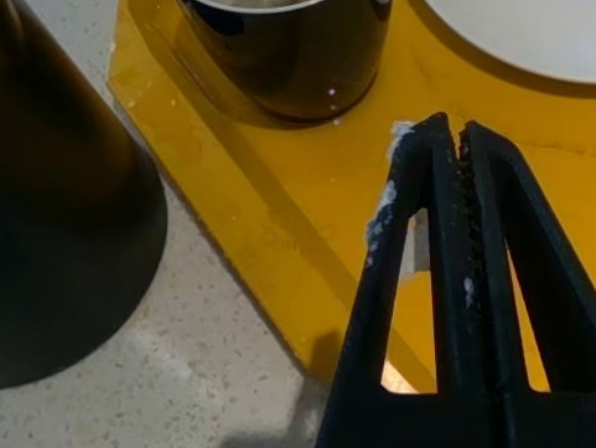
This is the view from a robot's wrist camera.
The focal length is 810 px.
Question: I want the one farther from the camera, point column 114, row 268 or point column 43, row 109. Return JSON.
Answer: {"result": "point column 114, row 268"}

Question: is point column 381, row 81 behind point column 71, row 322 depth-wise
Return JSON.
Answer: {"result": true}

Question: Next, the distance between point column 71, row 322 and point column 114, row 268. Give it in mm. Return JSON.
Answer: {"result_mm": 26}

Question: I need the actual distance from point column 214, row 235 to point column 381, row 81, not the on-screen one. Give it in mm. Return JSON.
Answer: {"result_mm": 113}

